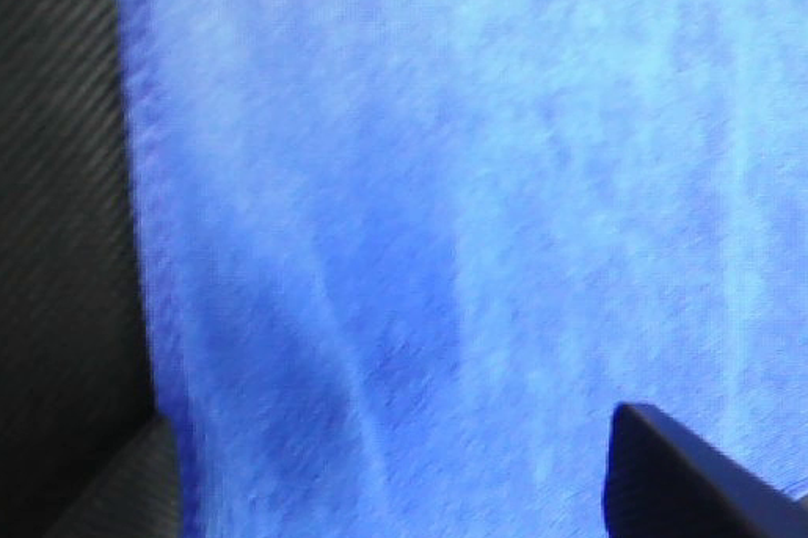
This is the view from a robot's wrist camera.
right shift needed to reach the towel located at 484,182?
yes
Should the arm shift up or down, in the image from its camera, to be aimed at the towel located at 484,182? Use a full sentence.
In image space, the end effector points at the towel located at 484,182 after moving up.
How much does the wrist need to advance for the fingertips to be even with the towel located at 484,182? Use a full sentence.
Depth-wise, along the approach, the towel located at 484,182 lies in front of the fingers by 54 millimeters.
